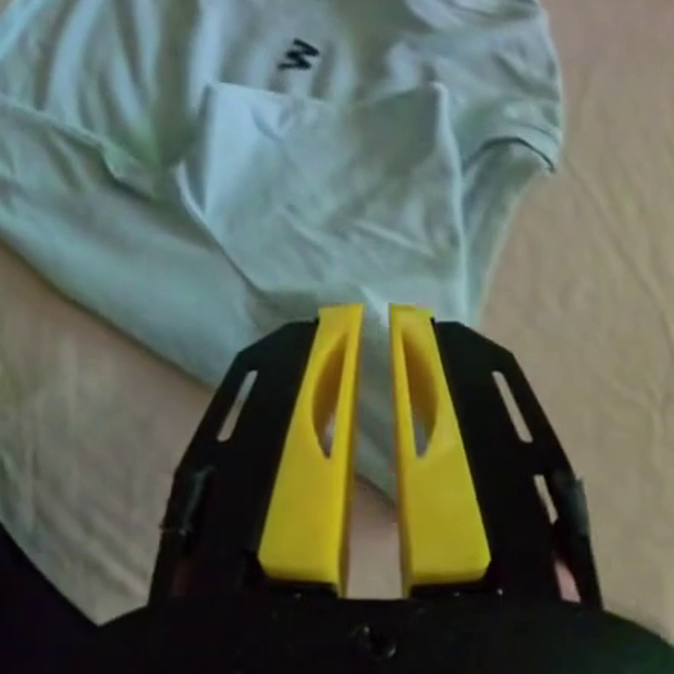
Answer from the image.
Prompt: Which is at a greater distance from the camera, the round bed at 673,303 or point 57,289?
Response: The more distant is point 57,289.

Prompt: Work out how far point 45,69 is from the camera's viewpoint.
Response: About 10.6 in.

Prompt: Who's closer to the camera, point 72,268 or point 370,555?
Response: Point 370,555.

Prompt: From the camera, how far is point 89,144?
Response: Point 89,144 sits about 10.0 in away.

